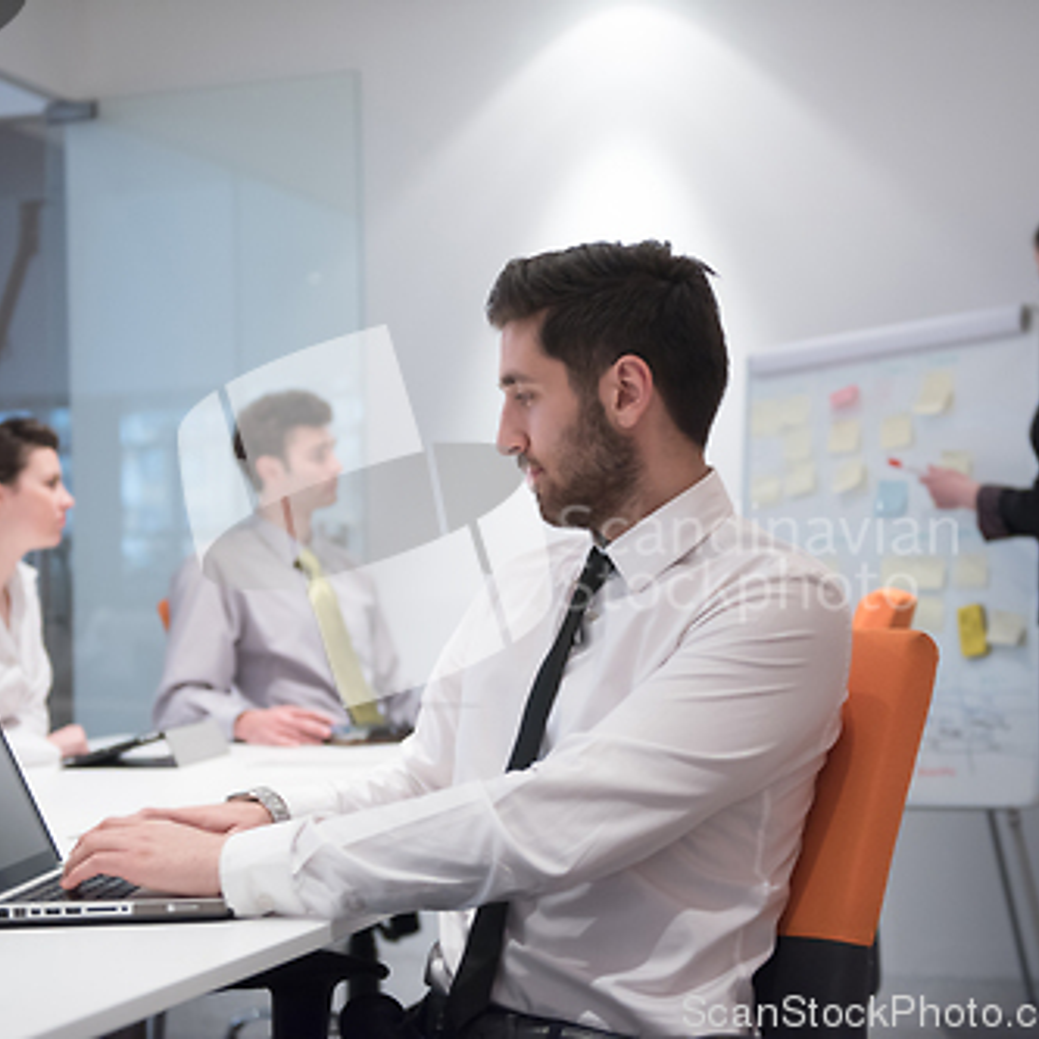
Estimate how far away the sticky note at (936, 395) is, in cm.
301.2
